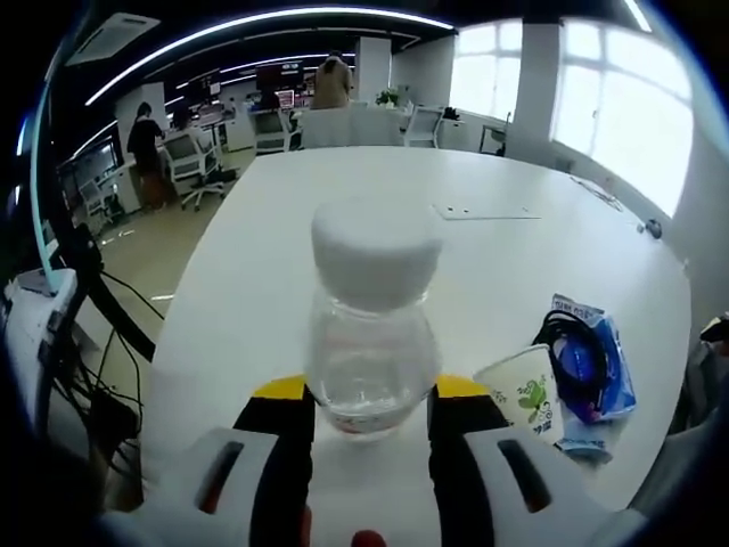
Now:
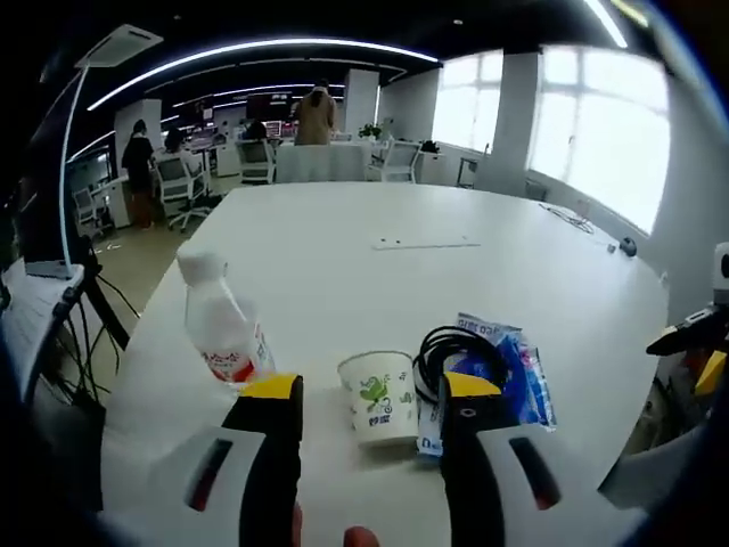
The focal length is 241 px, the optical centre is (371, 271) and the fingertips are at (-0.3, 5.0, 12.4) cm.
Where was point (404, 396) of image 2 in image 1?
[556, 396]
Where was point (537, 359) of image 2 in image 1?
[618, 342]
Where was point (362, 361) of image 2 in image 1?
[515, 364]
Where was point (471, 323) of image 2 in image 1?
[565, 304]
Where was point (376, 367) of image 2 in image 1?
[530, 369]
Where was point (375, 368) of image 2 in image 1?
[529, 370]
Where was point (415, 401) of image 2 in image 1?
[558, 401]
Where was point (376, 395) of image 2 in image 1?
[537, 401]
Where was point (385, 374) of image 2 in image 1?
[541, 375]
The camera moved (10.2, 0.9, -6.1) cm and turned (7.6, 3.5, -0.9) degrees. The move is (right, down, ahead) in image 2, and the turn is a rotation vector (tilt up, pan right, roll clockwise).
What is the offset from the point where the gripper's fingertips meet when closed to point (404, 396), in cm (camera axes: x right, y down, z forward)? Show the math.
Match in image 1: (556, 396)
Lens distortion: too large to triangulate
Estimated depth ≈ 17.7 cm
Right of the camera ≈ 2.7 cm
Down from the camera ≈ 10.2 cm
From the fingertips = (right, down, depth) − fingertips = (2.7, 10.2, 17.7) − (-0.3, 5.0, 12.4) = (3.0, 5.2, 5.3) cm
Would the fingertips close on that exact spot? no
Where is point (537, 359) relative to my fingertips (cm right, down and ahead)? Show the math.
Match in image 1: (618, 342)
Lens distortion: too large to triangulate
Estimated depth ≈ 24.8 cm
Right of the camera ≈ 21.9 cm
Down from the camera ≈ 11.7 cm
From the fingertips = (right, down, depth) − fingertips = (21.9, 11.7, 24.8) − (-0.3, 5.0, 12.4) = (22.2, 6.7, 12.4) cm
Would the fingertips close on that exact spot? no
